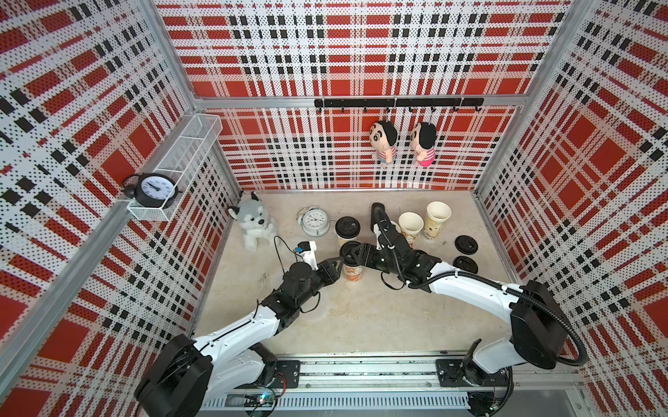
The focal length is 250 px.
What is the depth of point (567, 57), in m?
0.780
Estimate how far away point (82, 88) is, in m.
0.551
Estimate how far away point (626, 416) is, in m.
0.621
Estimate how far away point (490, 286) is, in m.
0.491
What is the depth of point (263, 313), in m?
0.582
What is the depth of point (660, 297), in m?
0.550
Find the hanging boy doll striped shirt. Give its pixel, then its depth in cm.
(384, 135), 92.6 cm
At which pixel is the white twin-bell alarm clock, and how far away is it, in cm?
(313, 221), 106.7 cm
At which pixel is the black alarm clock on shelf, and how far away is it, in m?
(159, 191), 0.652 m
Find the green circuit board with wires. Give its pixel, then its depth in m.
(263, 401), 0.703 m
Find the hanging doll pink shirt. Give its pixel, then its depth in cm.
(423, 139), 95.9 cm
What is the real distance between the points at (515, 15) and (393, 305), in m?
0.965
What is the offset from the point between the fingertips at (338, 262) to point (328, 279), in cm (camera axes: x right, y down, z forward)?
-2.2, 3.0, -10.3
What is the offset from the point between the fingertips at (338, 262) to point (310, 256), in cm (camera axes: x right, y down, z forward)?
-7.7, -3.5, -8.9
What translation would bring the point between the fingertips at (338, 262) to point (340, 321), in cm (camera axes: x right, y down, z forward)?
0.5, 20.4, 2.9
